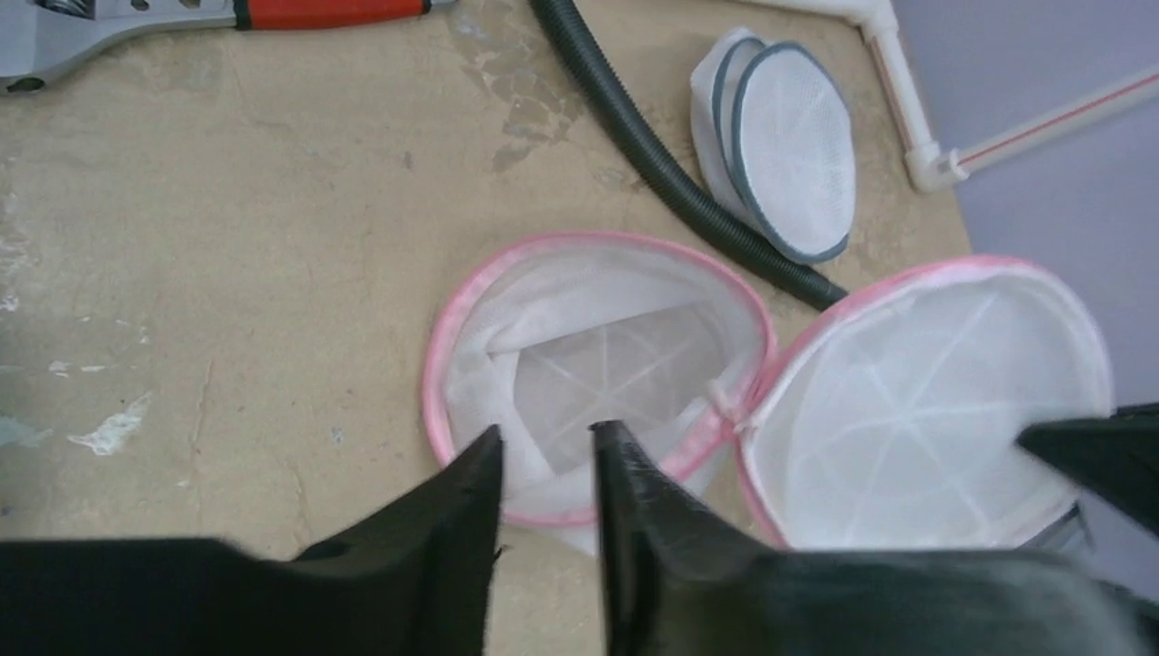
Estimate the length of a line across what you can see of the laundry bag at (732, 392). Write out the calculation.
Actual size ≈ 31.5 cm
Edges: (423, 392), (1111, 392)
Size in the image = 1111 - 423 = 688 px
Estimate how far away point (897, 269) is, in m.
0.572
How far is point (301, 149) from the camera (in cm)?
30.3
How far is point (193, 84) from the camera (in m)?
0.283
